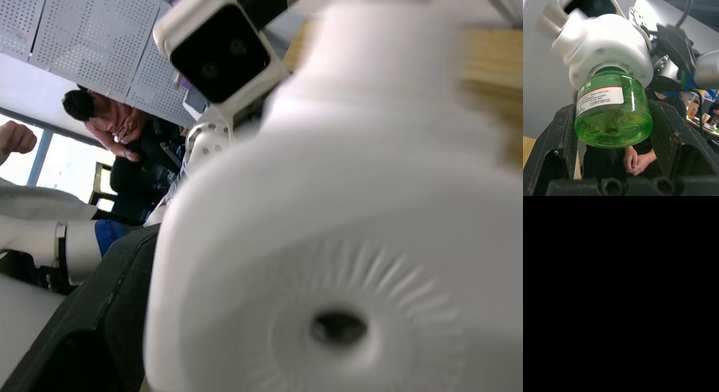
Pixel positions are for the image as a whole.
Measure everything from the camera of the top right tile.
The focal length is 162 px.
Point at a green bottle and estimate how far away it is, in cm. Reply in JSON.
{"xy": [612, 109], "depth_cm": 7.4}
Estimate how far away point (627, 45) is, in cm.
10.0
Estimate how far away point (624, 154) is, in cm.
87.3
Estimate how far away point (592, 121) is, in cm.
8.0
